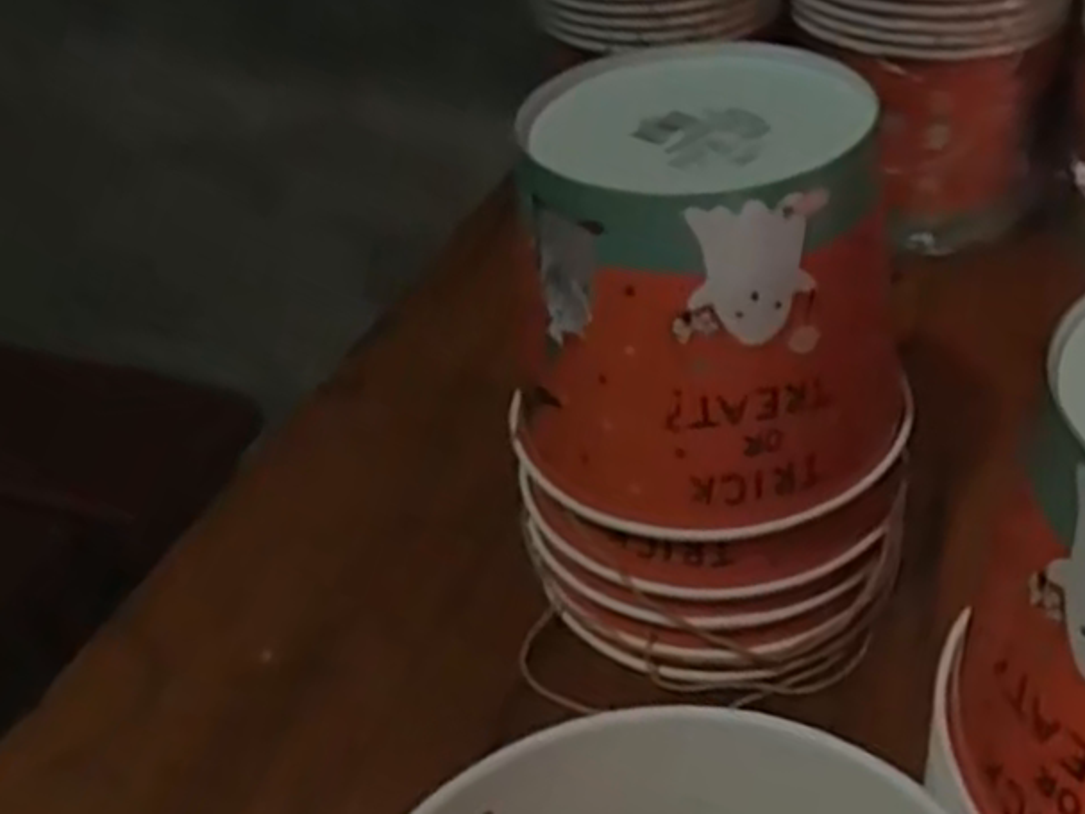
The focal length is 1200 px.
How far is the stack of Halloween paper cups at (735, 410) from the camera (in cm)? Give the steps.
Endpoints: (744, 40), (744, 702)
Real span ≈ 26.2 cm
Span in the image = 702 − 40 = 662 px
Depth = focal length × real span ÷ span in the image = 1200 × 26.2 ÷ 662 = 47.5 cm
